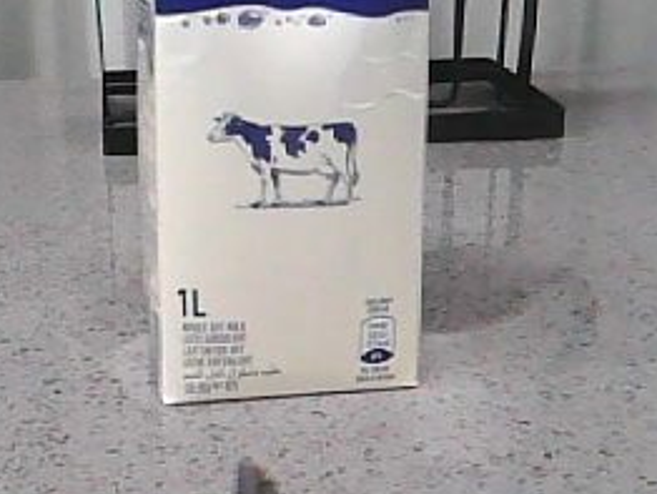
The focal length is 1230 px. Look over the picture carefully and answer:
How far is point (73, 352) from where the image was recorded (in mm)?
379

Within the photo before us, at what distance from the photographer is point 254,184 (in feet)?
1.063

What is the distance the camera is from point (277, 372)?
34.7 cm

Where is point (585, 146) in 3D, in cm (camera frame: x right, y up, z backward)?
(12.4, 4.8, -61.6)

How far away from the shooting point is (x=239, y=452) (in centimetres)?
32.2

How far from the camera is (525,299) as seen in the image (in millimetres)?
428

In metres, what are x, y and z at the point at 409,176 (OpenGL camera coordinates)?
(0.022, 0.019, -0.333)

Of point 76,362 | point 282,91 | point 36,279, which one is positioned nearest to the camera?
point 282,91

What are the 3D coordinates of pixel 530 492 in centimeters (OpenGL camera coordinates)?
(5.0, -6.1, -30.7)

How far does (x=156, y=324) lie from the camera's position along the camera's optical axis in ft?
1.140

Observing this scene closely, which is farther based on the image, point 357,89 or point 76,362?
point 76,362

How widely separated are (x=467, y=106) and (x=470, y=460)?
37.6 centimetres

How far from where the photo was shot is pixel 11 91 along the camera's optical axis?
0.732m

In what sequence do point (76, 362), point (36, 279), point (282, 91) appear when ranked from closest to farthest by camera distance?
1. point (282, 91)
2. point (76, 362)
3. point (36, 279)

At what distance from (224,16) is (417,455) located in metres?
0.123

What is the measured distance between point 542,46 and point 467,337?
0.451m

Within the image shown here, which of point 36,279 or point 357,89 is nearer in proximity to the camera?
point 357,89

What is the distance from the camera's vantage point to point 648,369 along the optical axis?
37.6 cm

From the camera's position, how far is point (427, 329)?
1.315 feet

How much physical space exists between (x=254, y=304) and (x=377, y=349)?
4.0 centimetres

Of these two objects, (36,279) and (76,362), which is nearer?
(76,362)

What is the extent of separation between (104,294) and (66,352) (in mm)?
51
